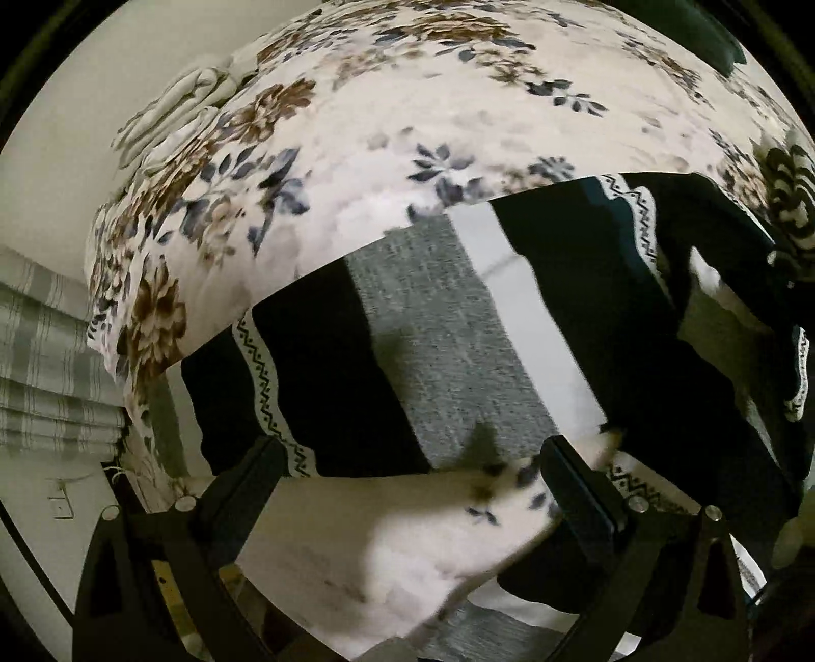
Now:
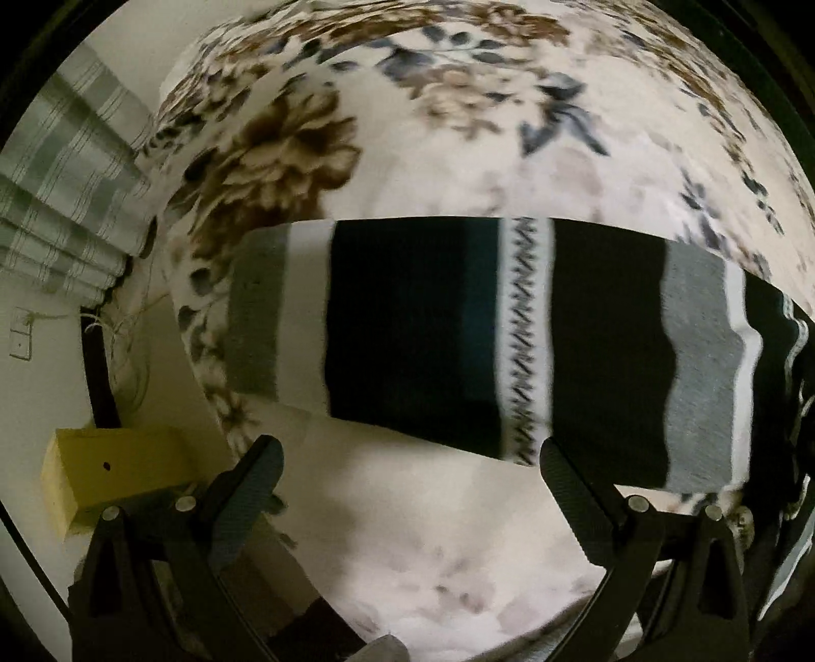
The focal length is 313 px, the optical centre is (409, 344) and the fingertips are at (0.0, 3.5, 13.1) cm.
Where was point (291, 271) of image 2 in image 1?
[174, 397]
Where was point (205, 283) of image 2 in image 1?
[148, 419]
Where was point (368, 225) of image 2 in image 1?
[191, 358]
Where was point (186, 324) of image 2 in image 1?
[149, 447]
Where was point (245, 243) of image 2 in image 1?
[154, 388]
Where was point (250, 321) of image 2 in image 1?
[164, 432]
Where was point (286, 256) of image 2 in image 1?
[169, 390]
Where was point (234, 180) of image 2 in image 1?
[142, 346]
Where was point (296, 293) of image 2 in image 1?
[178, 409]
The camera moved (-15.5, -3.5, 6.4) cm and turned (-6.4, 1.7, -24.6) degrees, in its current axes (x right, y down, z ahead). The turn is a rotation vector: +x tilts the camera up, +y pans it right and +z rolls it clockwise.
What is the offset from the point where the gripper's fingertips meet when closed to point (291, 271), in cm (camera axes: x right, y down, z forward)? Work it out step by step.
Match in image 1: (174, 397)
Lens distortion: too large to triangulate
Estimated depth ~ 15.4 cm
Right of the camera ~ -6.2 cm
Down from the camera ~ -3.9 cm
From the fingertips = (right, down, depth) - fingertips = (-6.2, -3.9, 15.4) - (0.0, 3.5, 13.1) = (-6.2, -7.4, 2.3) cm
Between the fingers? no
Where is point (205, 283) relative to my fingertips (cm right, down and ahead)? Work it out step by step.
Match in image 1: (148, 419)
Lens distortion: too large to triangulate
Estimated depth ~ 17.8 cm
Right of the camera ~ -14.0 cm
Down from the camera ~ -4.2 cm
From the fingertips = (right, down, depth) - fingertips = (-14.0, -4.2, 17.8) - (0.0, 3.5, 13.1) = (-14.0, -7.7, 4.7) cm
Between the fingers? no
